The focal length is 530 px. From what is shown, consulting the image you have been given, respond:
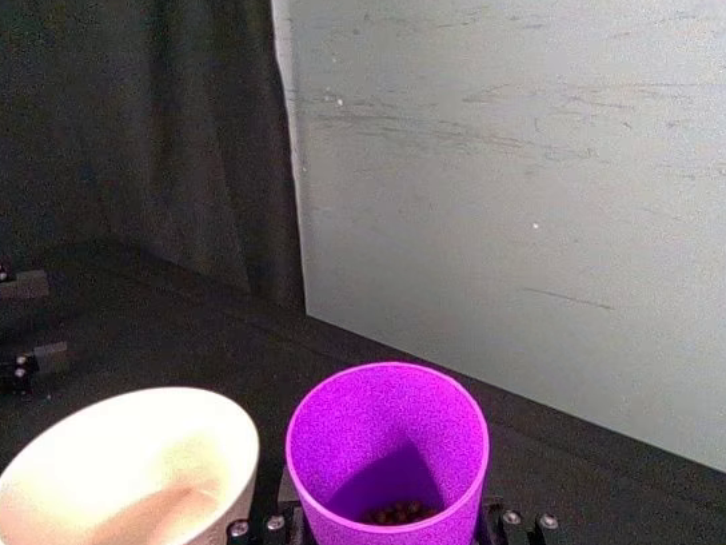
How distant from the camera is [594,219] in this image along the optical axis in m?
0.641

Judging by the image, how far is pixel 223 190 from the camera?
0.890 m

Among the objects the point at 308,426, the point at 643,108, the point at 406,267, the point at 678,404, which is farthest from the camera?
the point at 406,267

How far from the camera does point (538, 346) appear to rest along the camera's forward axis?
0.746 metres

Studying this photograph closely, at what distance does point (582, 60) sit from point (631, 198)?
165mm

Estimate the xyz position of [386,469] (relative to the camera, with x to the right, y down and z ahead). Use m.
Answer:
(0.008, 0.063, 0.167)

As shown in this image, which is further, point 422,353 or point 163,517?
point 422,353

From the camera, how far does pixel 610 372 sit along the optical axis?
0.694 metres

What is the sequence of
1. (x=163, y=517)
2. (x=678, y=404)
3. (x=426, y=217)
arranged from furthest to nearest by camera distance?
(x=426, y=217), (x=678, y=404), (x=163, y=517)

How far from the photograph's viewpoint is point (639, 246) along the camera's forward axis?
621 mm

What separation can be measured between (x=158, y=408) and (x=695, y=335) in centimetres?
59.5

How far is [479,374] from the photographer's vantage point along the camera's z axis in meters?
0.824

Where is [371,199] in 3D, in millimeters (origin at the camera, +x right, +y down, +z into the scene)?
(13, -115, 837)

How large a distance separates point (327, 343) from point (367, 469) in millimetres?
349

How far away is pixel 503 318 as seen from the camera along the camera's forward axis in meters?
0.764

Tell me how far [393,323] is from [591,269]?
34.6cm

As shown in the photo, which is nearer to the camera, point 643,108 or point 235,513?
point 235,513

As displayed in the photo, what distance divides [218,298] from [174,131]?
0.355 metres

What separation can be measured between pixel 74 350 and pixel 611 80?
0.641 meters

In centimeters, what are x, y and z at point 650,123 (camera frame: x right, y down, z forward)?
(31.0, -16.0, 57.3)

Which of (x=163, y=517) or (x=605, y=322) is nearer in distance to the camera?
(x=163, y=517)

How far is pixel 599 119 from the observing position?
60.3 cm

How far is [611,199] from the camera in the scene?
622mm
